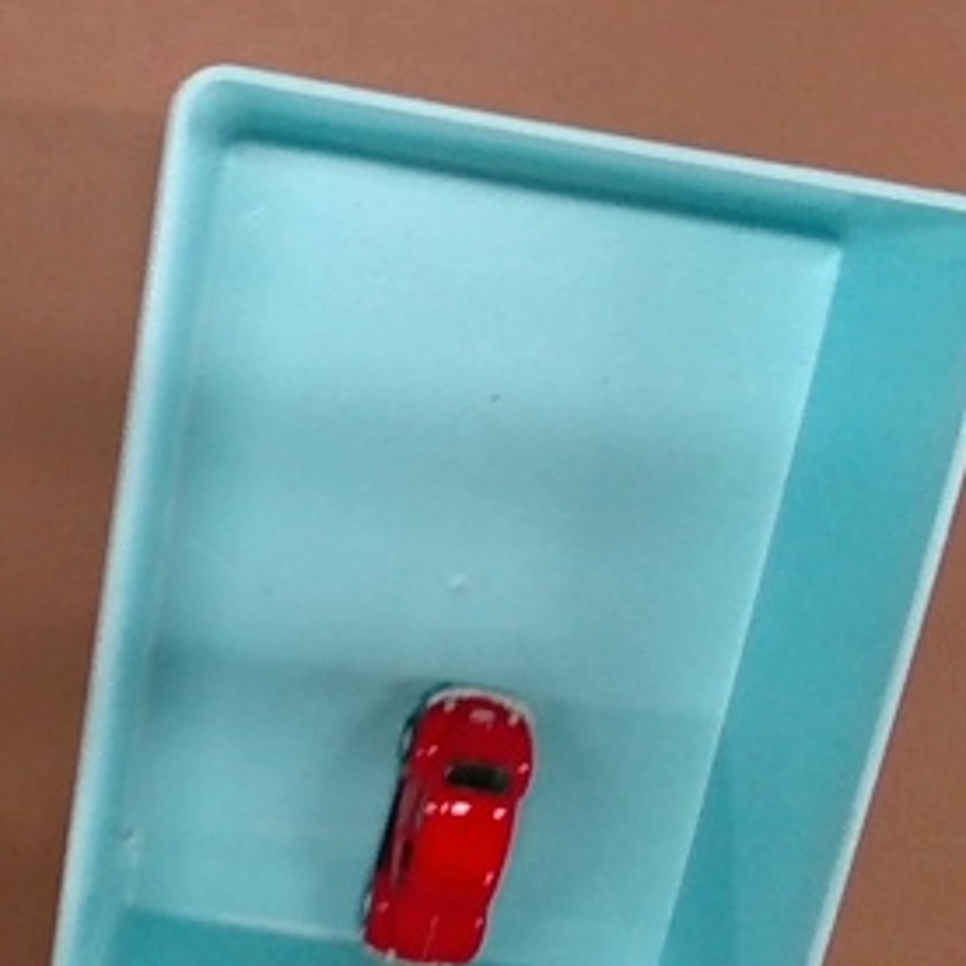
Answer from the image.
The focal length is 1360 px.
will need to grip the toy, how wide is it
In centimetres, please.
approximately 4.5 cm
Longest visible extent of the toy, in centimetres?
approximately 10.4 cm
